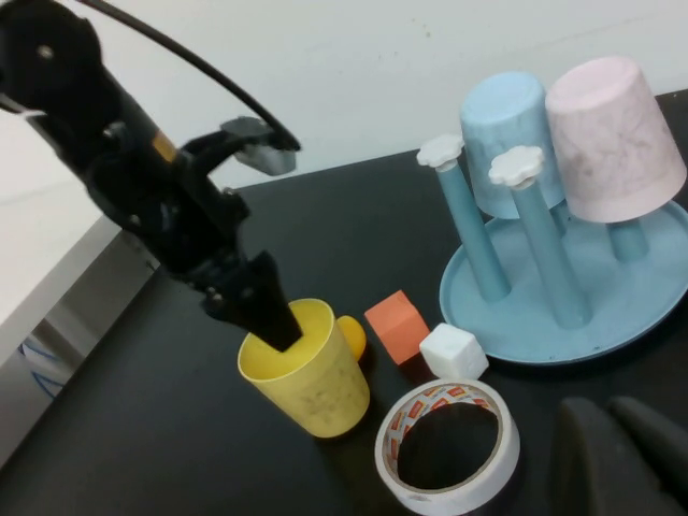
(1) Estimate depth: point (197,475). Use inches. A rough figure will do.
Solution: 18 inches.
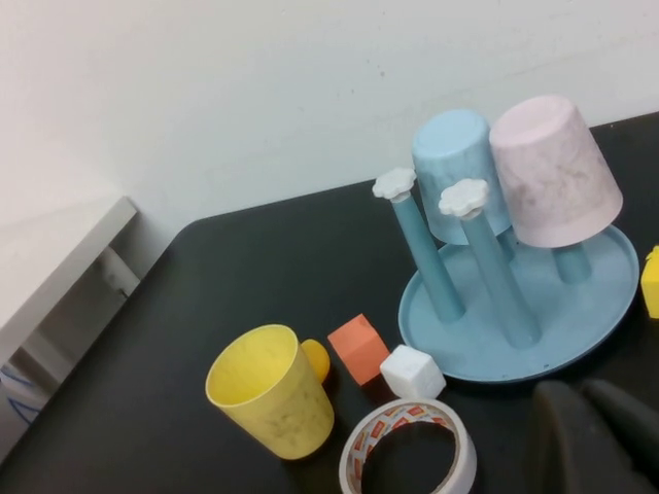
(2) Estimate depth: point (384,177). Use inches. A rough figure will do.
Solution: 16 inches.
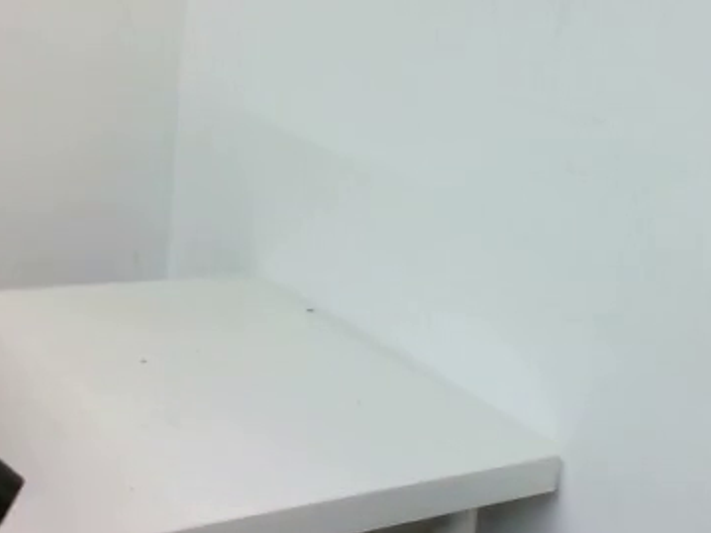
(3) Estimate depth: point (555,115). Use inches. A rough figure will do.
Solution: 35 inches.
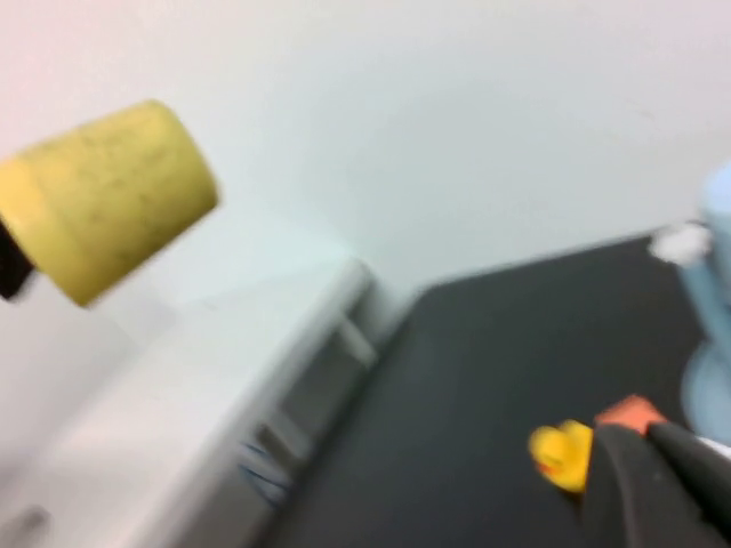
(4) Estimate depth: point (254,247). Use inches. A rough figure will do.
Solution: 41 inches.
